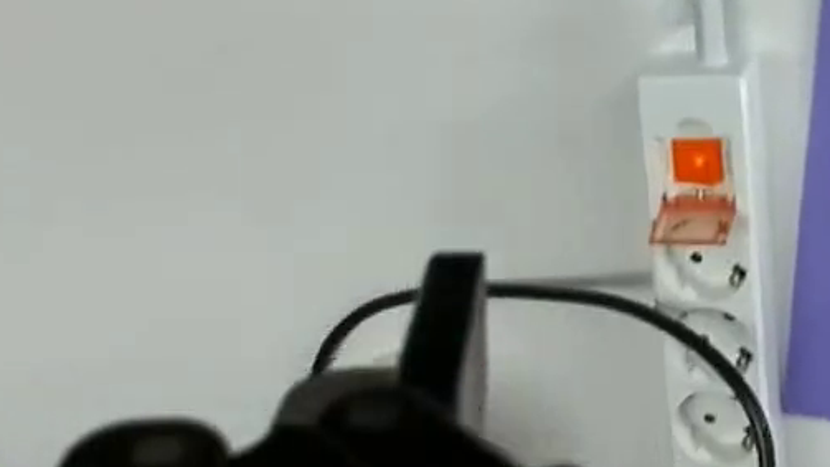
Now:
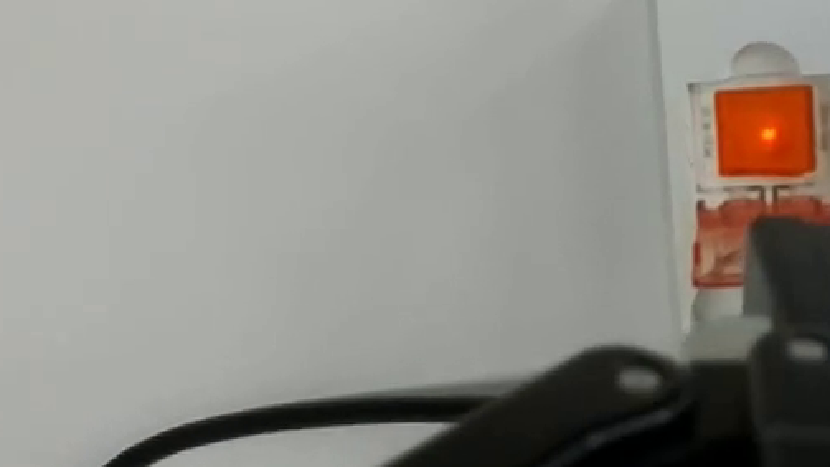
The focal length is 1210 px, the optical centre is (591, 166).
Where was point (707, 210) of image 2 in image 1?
[667, 199]
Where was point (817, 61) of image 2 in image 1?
[721, 128]
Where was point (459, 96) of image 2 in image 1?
[543, 125]
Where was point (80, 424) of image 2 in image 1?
[334, 290]
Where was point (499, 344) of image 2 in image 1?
[564, 259]
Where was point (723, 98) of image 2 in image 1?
[676, 143]
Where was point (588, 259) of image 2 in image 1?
[613, 216]
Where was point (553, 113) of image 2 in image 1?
[594, 136]
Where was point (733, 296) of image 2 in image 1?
[677, 246]
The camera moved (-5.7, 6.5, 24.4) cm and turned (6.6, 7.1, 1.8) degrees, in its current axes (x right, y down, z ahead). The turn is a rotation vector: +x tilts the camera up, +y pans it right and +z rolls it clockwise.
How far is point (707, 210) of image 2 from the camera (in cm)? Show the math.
Same point in image 1: (667, 199)
Lens distortion: small
Without the rotation = (667, 199) rotated by (-6.6, -7.1, -1.8) degrees = (520, 340)
Shift in x = 520 - 707 = -187 px
Pixels from centre = 520 - 591 = -71 px
Depth = (focal length · move right - pixels from centre · move ahead) / shift = (1210 · (-5.7) - (-71) · 24.4) / (-187) = (-6897 - (-1732.4)) / (-187) = -5164.6 / (-187) = 27.6 cm
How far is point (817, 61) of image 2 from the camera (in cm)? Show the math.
Same point in image 1: (721, 128)
Lens distortion: small
Without the rotation = (721, 128) rotated by (-6.6, -7.1, -1.8) degrees = (572, 266)
Shift in x = 572 - 817 = -245 px
Pixels from centre = 572 - 591 = -19 px
Depth = (focal length · move right - pixels from centre · move ahead) / shift = (1210 · (-5.7) - (-19) · 24.4) / (-245) = (-6897 - (-463.6)) / (-245) = -6433.4 / (-245) = 26.3 cm
